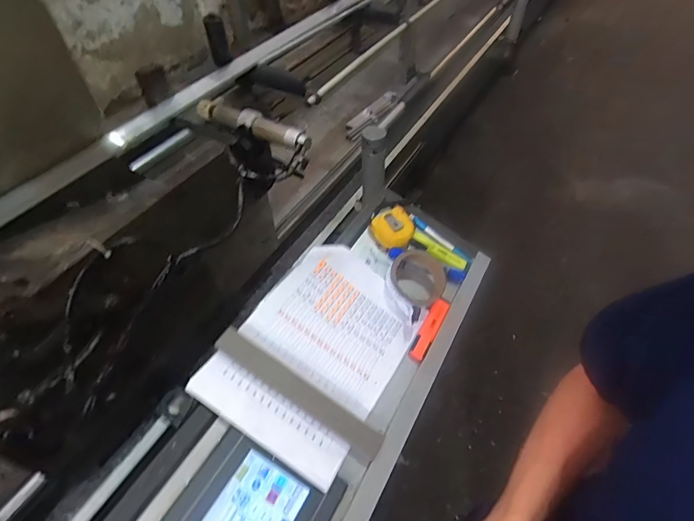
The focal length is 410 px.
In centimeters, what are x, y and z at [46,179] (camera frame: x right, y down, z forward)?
(-53.5, -14.4, 77.2)

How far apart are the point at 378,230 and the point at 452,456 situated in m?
1.04

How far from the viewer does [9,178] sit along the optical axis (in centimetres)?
72.0

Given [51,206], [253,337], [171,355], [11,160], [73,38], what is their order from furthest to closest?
[73,38]
[171,355]
[51,206]
[11,160]
[253,337]

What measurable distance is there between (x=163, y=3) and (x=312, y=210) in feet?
5.76

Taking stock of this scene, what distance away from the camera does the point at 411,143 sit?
204.6cm

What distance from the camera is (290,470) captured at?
1.647 ft

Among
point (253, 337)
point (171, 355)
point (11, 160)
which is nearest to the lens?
point (253, 337)

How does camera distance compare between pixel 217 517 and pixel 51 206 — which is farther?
pixel 51 206

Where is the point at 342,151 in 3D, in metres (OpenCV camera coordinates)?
(-0.015, -0.458, 1.746)

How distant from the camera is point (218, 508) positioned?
47.3 centimetres

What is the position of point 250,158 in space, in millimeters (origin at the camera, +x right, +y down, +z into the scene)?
(-195, -209, 862)

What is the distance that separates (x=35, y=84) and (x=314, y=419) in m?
0.67

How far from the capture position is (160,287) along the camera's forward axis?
31.17 inches

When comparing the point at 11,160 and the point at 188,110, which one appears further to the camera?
the point at 188,110

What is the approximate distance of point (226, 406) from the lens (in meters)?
0.52

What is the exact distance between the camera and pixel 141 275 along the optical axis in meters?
0.75

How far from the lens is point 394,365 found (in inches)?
23.65

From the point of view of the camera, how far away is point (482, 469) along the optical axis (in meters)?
1.36

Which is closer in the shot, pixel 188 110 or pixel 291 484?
pixel 291 484

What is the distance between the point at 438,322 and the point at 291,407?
0.25 metres

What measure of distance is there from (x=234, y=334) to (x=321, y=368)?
0.417ft

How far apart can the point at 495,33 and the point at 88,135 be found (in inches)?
80.76
